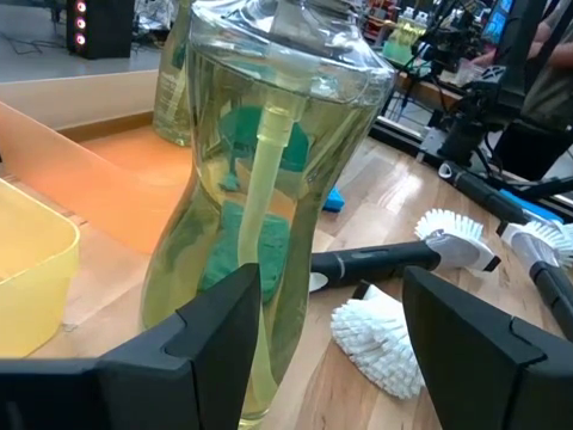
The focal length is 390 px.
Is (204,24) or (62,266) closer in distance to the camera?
(204,24)

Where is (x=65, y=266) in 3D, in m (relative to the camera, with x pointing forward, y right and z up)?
(0.209, -0.117, -0.028)

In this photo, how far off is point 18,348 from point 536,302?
0.465m

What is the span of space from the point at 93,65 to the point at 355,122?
367.6cm

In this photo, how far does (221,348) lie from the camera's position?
0.229 ft

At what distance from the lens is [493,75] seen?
1.981 feet

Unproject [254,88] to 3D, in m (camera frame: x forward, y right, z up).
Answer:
(0.101, -0.008, 0.033)

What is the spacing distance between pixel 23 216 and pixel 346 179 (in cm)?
40.5

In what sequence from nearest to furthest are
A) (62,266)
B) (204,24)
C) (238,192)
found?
1. (204,24)
2. (238,192)
3. (62,266)

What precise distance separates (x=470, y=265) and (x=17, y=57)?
344.9cm

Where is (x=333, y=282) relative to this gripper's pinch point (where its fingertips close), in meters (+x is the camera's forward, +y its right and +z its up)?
(0.209, 0.024, -0.036)

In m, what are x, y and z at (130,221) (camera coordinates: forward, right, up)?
(0.299, -0.118, -0.005)

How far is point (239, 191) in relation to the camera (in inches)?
4.76

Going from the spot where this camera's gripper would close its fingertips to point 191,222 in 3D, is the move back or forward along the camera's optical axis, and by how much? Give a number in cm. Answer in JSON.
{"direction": "forward", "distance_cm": 2.6}

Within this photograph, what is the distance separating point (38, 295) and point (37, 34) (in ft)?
13.446

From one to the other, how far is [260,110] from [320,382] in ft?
0.662

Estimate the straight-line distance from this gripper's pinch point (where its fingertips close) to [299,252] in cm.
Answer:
3.2

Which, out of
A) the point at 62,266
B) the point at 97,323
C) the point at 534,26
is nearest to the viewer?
the point at 62,266

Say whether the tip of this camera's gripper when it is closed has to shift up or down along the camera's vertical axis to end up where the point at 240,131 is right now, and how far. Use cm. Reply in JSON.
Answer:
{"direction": "up", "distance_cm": 4.3}

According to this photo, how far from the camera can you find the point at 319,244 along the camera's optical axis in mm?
390

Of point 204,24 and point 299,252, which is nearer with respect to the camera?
point 204,24

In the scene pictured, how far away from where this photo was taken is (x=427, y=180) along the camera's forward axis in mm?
646

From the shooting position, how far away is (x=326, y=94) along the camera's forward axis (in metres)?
0.102

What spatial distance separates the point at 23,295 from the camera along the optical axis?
0.629ft

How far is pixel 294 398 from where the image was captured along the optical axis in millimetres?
235

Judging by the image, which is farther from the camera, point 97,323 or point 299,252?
point 97,323

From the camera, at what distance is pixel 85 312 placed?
252 millimetres
